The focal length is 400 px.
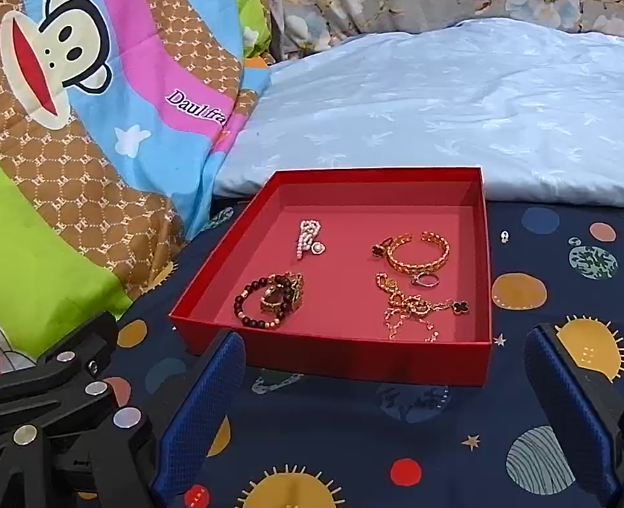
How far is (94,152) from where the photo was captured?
0.46 meters

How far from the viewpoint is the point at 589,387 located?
0.233ft

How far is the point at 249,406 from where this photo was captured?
11.14 inches

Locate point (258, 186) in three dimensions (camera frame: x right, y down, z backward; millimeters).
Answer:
(-69, -84, -502)

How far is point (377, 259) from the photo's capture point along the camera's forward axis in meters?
0.39

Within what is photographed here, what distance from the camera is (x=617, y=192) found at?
34.9 cm

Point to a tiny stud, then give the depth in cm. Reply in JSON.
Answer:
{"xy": [505, 236], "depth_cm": 37.3}

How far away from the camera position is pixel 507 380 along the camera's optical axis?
250mm

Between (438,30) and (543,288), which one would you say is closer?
(543,288)

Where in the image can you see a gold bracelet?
(416,249)

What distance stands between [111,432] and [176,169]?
19.24 inches

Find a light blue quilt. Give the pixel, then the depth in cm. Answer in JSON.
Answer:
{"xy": [514, 128], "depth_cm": 48.9}

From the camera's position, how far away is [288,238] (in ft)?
1.46

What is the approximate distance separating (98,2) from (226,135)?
31.4cm

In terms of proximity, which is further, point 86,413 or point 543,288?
point 543,288

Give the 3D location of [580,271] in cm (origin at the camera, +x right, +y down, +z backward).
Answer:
(24.3, 2.0, -31.1)

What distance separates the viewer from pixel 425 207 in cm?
43.9

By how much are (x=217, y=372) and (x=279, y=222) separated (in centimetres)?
38.2

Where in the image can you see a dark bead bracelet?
(269, 301)

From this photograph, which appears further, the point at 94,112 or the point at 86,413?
the point at 94,112

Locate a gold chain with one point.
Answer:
(416, 308)

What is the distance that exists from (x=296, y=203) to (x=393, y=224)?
0.13 meters
